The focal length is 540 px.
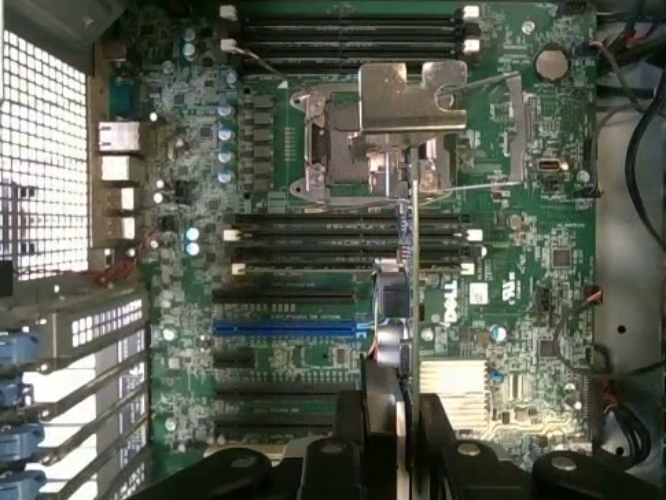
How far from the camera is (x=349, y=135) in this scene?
0.337 metres

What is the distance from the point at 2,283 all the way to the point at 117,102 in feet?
0.521

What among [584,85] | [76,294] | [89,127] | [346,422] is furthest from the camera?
[584,85]

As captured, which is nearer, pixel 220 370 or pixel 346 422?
pixel 346 422

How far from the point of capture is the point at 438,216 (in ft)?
1.095

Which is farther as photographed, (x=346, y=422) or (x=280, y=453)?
(x=280, y=453)

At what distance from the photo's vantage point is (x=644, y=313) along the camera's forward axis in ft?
1.135

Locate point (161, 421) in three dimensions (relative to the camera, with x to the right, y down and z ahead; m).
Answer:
(-0.111, 0.110, 0.352)

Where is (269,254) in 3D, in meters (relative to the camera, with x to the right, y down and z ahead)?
(-0.039, 0.003, 0.340)

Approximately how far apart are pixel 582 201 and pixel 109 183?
0.290 metres

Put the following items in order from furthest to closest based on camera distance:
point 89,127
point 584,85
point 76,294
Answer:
point 584,85, point 89,127, point 76,294

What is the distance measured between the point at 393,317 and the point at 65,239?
20.8cm

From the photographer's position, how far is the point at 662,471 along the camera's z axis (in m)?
0.304

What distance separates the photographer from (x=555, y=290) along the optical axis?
1.103ft

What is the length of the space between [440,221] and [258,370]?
148mm

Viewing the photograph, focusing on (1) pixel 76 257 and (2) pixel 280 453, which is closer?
(1) pixel 76 257

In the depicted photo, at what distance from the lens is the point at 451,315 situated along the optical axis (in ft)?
1.115

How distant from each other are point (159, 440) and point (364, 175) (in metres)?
0.215

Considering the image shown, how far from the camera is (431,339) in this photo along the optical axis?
341 mm

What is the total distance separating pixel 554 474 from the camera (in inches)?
3.83

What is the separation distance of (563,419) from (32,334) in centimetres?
30.3

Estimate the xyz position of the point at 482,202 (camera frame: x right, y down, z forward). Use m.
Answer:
(0.094, -0.030, 0.336)

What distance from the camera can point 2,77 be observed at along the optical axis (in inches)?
8.26
